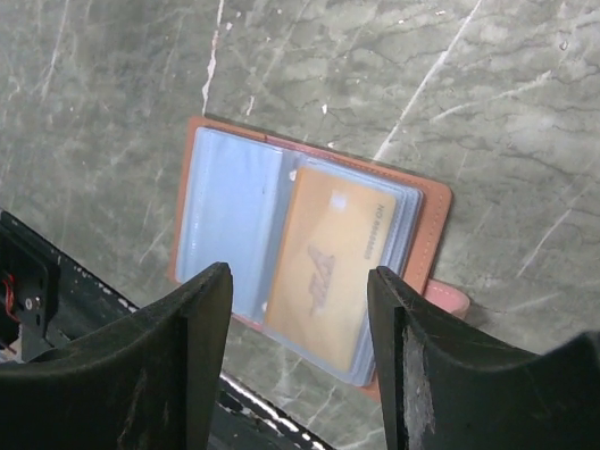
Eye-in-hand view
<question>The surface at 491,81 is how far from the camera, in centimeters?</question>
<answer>Roughly 16.9 cm</answer>
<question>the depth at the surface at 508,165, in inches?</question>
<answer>Roughly 6.6 in</answer>
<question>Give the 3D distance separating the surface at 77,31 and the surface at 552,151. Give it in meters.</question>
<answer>Roughly 0.338 m</answer>
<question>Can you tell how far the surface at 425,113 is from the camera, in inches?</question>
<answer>Roughly 7.3 in</answer>
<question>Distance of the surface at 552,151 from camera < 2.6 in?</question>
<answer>No</answer>
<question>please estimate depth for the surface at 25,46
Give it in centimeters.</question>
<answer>Roughly 39.0 cm</answer>
